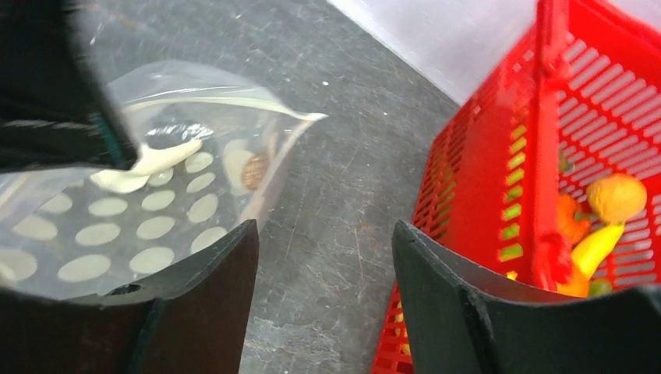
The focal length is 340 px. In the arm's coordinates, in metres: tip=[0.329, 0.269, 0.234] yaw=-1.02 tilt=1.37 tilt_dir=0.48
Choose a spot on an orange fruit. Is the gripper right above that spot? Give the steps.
Orange fruit: pixel (616, 192)
Going straight down, the gripper lands at: (260, 299)
Offset right in the picture ≈ 0.414 m
Offset up in the picture ≈ 0.129 m
Picture right, in the arm's axes = (cos(yaw), sin(yaw)) = (cos(-1.02), sin(-1.02)) = (0.523, -0.852)
Picture up, in the arm's axes = (-sin(yaw), cos(yaw)) = (0.852, 0.523)
Move = offset right · picture right + offset up · picture up = 0.414 · (0.523, -0.852) + 0.129 · (0.852, 0.523) = (0.326, -0.285) m
New position = tip + move = (0.329, 0.269) + (0.326, -0.285) = (0.655, -0.016) m
Length of the move = √(0.326² + (-0.285)²) = 0.433 m
Lined up (within 0.02 m)? 0.433 ≥ 0.02, so no
